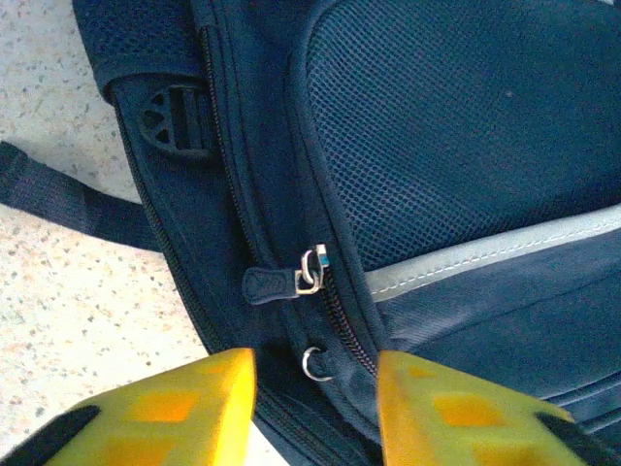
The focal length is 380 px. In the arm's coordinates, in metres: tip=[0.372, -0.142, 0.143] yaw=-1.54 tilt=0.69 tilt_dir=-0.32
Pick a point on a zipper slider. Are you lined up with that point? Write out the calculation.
Zipper slider: at (264, 285)
Where the gripper would land, going straight down: (279, 345)
Offset right in the picture ~ -0.008 m
Offset up in the picture ~ 0.022 m
Picture right, in the arm's axes = (cos(yaw), sin(yaw)) = (cos(-1.54), sin(-1.54)) = (0.031, -1.000)
Picture up, in the arm's axes = (-sin(yaw), cos(yaw)) = (1.000, 0.031)
Move = offset right * picture right + offset up * picture up = -0.008 * (0.031, -1.000) + 0.022 * (1.000, 0.031) = (0.022, 0.009) m
New position = tip + move = (0.372, -0.142) + (0.022, 0.009) = (0.394, -0.133) m
Length of the move = sqrt(0.022**2 + 0.009**2) = 0.024 m
Lined up (within 0.02 m)? 0.024 >= 0.02, so no
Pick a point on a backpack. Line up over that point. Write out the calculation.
Backpack: at (370, 177)
Where the gripper would land, going straight down: (279, 345)
Offset right in the picture ~ 0.025 m
Offset up in the picture ~ 0.058 m
Picture right, in the arm's axes = (cos(yaw), sin(yaw)) = (cos(-1.54), sin(-1.54)) = (0.031, -1.000)
Picture up, in the arm's axes = (-sin(yaw), cos(yaw)) = (1.000, 0.031)
Move = offset right * picture right + offset up * picture up = 0.025 * (0.031, -1.000) + 0.058 * (1.000, 0.031) = (0.059, -0.023) m
New position = tip + move = (0.372, -0.142) + (0.059, -0.023) = (0.431, -0.165) m
Length of the move = sqrt(0.059**2 + (-0.023)**2) = 0.063 m
Lined up already (within 0.02 m)? 0.063 >= 0.02, so no
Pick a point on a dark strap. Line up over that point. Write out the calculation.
Dark strap: at (33, 188)
Where the gripper would land, going straight down: (279, 345)
Offset right in the picture ~ -0.118 m
Offset up in the picture ~ 0.073 m
Picture right, in the arm's axes = (cos(yaw), sin(yaw)) = (cos(-1.54), sin(-1.54)) = (0.031, -1.000)
Picture up, in the arm's axes = (-sin(yaw), cos(yaw)) = (1.000, 0.031)
Move = offset right * picture right + offset up * picture up = -0.118 * (0.031, -1.000) + 0.073 * (1.000, 0.031) = (0.069, 0.120) m
New position = tip + move = (0.372, -0.142) + (0.069, 0.120) = (0.441, -0.022) m
Length of the move = sqrt(0.069**2 + 0.120**2) = 0.138 m
Lined up already (within 0.02 m)? 0.138 >= 0.02, so no
